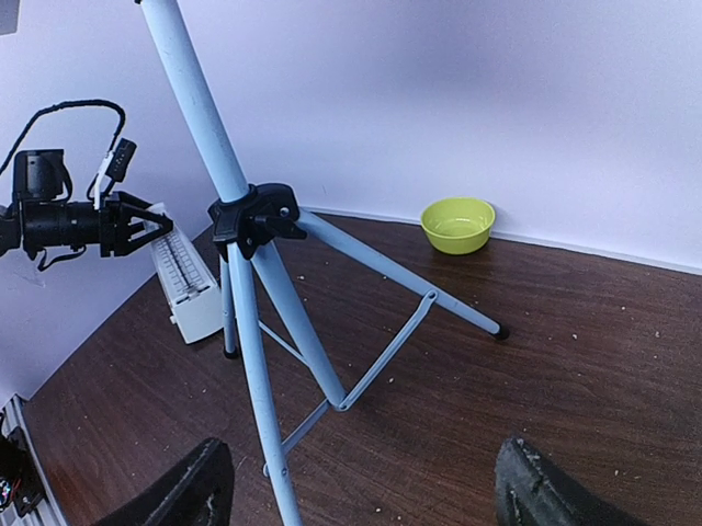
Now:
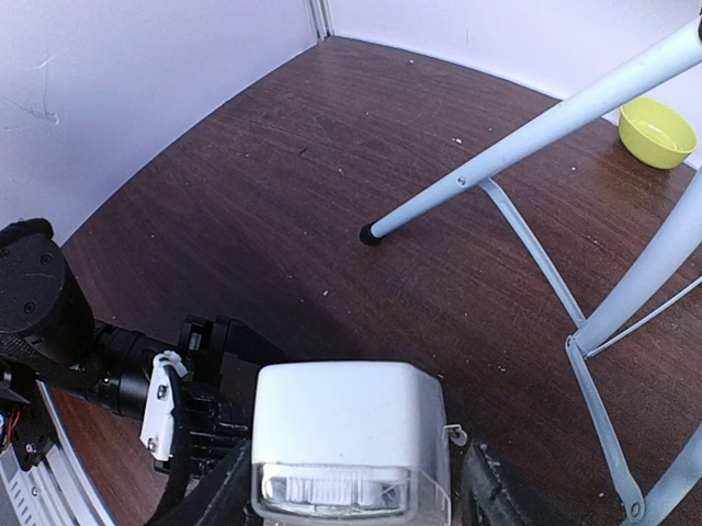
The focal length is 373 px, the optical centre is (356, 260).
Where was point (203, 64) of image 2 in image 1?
hidden
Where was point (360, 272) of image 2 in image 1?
[224, 376]
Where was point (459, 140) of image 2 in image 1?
[302, 277]
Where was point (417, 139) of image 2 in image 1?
hidden
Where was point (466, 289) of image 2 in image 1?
[285, 379]
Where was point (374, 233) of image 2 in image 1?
[228, 350]
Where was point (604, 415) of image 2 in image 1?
[296, 430]
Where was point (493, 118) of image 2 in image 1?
[331, 254]
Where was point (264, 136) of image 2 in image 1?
hidden
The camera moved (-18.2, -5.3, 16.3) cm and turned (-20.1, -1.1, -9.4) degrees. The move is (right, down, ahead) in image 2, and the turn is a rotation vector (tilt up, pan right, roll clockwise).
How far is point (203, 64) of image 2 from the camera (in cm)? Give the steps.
In image 1: hidden, so can't triangulate
Depth ≈ 51.1 cm
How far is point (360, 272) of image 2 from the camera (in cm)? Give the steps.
In image 1: (224, 376)
Lens distortion: too large to triangulate
Depth ≈ 32.8 cm
